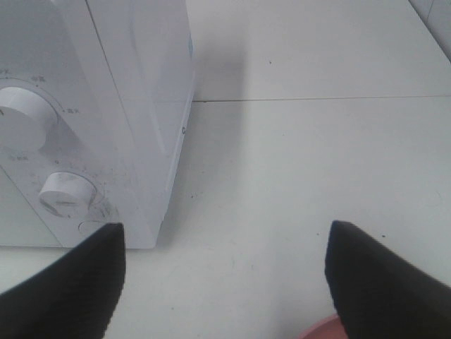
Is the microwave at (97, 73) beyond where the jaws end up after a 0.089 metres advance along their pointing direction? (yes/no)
Yes
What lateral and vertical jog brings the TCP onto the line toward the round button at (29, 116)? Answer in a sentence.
Along its own axes, the gripper should go toward the round button at (29, 116) by 0.111 metres left and 0.020 metres up.
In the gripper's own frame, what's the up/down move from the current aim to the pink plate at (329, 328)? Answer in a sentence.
On the wrist cam picture, the pink plate at (329, 328) is away from where the fingers aim, vertically, by 0.143 metres down.
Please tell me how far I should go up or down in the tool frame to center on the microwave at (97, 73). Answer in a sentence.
In the wrist camera image, the vertical offset of the microwave at (97, 73) from the gripper's pointing line is 0.042 metres up.
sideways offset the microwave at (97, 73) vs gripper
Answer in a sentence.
The TCP must translate sideways to align with the microwave at (97, 73), by 0.075 metres left.
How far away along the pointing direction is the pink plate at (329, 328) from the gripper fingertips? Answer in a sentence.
The fingertips would come level with the pink plate at (329, 328) after a forward move of 0.100 metres.
